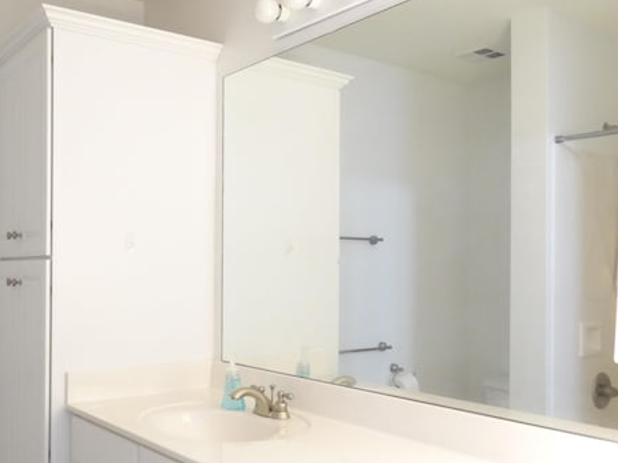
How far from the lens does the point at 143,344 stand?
7.12 feet

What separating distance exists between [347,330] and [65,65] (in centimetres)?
118

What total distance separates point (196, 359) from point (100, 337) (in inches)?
14.5

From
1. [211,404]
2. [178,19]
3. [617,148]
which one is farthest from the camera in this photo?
[178,19]

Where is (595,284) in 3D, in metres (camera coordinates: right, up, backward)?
(0.57, -0.11, -1.33)

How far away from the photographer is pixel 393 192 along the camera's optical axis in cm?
185

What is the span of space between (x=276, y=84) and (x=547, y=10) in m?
0.97

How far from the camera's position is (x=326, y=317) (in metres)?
2.06

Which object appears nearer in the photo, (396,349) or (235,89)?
(396,349)

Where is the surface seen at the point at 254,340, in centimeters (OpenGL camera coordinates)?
(-19, -37, -226)

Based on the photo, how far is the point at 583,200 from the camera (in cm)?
136

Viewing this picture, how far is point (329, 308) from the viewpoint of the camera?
2058 millimetres

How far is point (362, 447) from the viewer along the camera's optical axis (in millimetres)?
1567

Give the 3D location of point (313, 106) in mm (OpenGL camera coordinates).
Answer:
(12, 400, -2148)

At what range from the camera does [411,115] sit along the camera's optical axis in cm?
180

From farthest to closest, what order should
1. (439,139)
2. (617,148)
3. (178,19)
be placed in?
1. (178,19)
2. (439,139)
3. (617,148)

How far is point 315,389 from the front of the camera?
6.40ft

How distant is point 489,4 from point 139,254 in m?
1.29

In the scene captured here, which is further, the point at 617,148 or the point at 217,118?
the point at 217,118

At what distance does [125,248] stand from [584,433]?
145 centimetres

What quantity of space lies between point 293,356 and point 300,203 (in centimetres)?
50

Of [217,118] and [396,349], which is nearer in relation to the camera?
[396,349]

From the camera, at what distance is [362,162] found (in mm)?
1971
